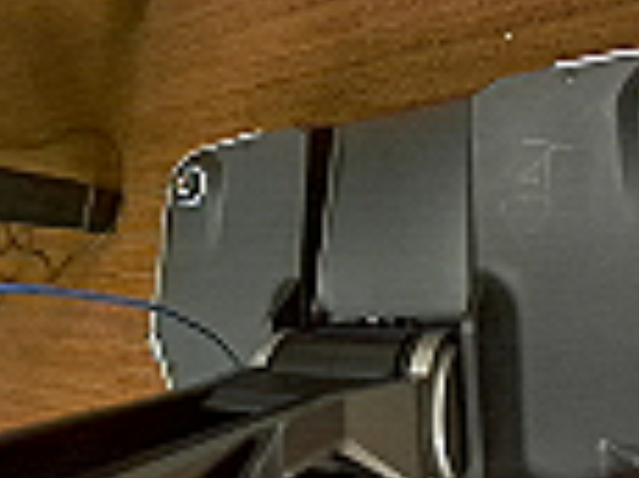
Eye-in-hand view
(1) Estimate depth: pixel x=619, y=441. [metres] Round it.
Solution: 0.36 metres
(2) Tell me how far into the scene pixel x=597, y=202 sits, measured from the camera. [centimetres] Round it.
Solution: 40 centimetres
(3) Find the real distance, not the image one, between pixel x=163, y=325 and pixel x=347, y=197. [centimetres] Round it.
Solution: 29 centimetres
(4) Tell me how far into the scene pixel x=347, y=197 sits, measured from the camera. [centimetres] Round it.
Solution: 58 centimetres
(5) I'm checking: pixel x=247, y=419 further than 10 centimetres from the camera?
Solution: yes
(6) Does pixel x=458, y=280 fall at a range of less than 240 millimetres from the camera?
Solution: no
